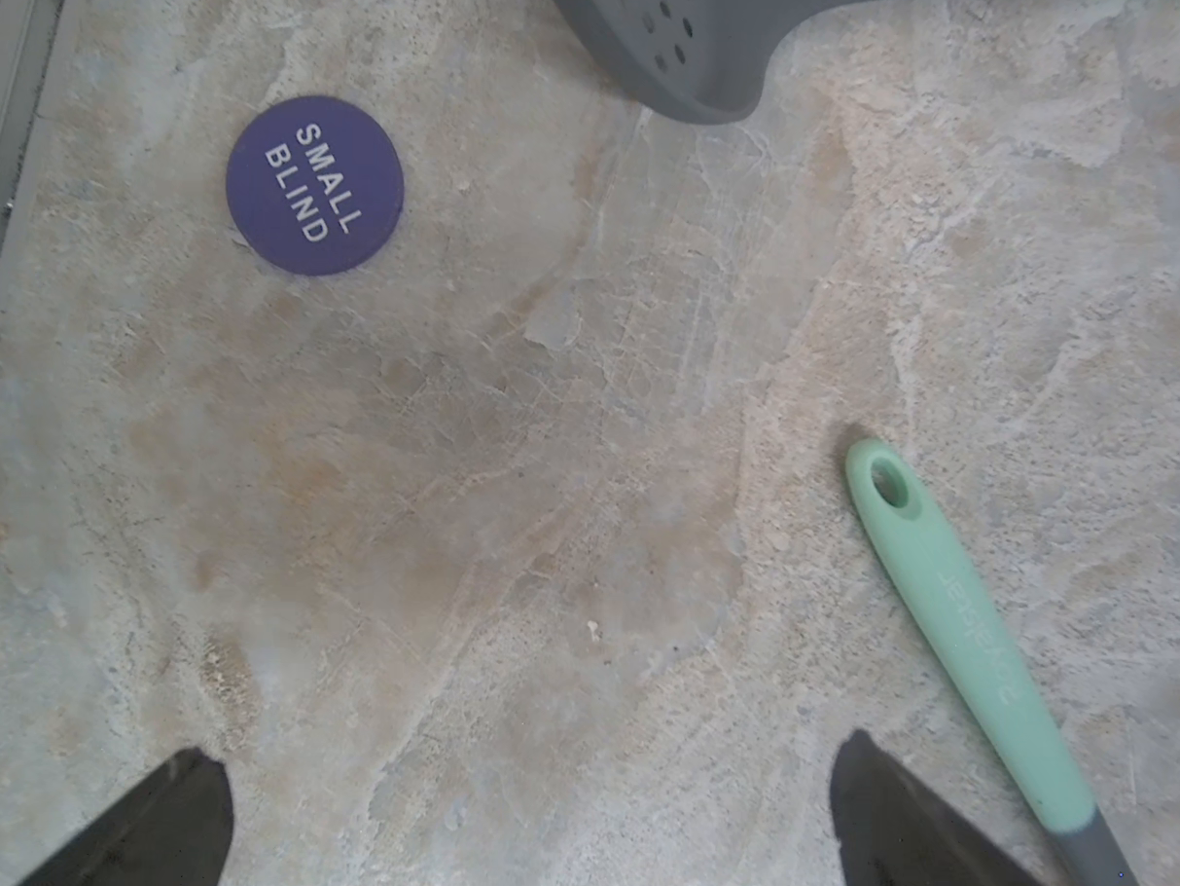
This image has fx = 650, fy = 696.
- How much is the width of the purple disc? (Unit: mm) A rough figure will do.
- 47 mm
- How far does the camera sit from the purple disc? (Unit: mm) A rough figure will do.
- 177 mm
